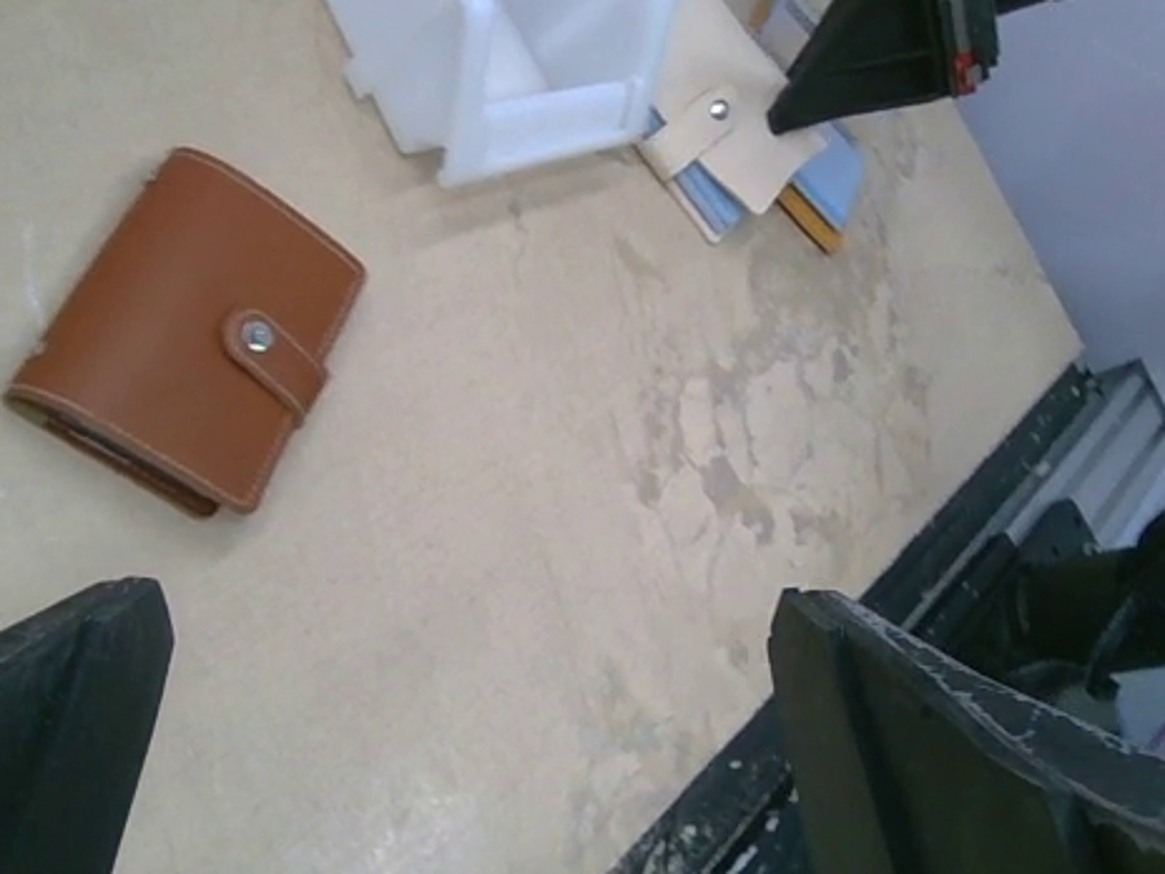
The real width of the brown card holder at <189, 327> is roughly 7.9 cm.
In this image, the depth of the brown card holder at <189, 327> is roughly 33.2 cm.
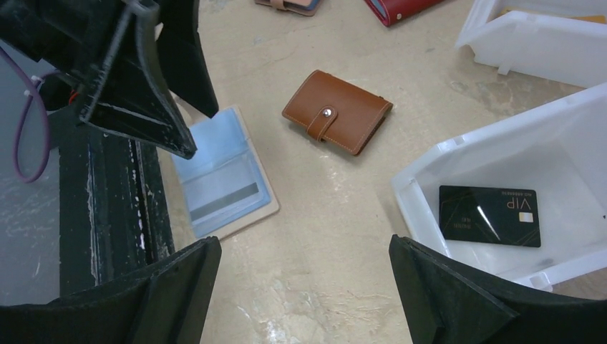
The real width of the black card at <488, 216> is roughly 5.3 cm.
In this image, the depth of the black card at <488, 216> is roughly 29.2 cm.
